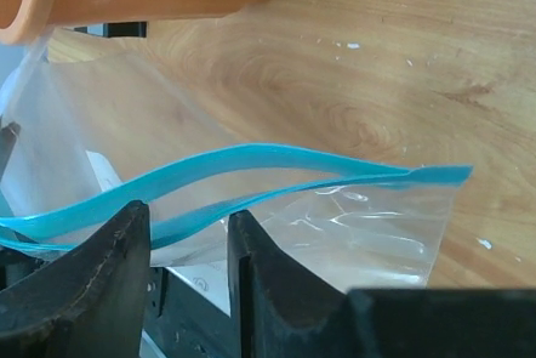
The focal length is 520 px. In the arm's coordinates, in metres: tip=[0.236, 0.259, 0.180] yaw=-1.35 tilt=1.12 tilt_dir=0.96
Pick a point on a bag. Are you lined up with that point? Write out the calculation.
Bag: at (40, 177)
Going straight down, the gripper lands at: (484, 157)
Offset right in the picture ≈ -0.065 m
Offset up in the picture ≈ 0.002 m
Picture right, in the arm's axes = (cos(yaw), sin(yaw)) = (cos(-1.35), sin(-1.35)) = (0.219, -0.976)
Picture up, in the arm's axes = (-sin(yaw), cos(yaw)) = (0.976, 0.219)
Move = offset right × picture right + offset up × picture up = -0.065 × (0.219, -0.976) + 0.002 × (0.976, 0.219) = (-0.012, 0.064) m
Target = tip + move = (0.236, 0.259) + (-0.012, 0.064) = (0.224, 0.323) m
Distance to move = √((-0.012)² + 0.064²) = 0.065 m
Lined up (within 0.02 m)? 0.065 ≥ 0.02, so no
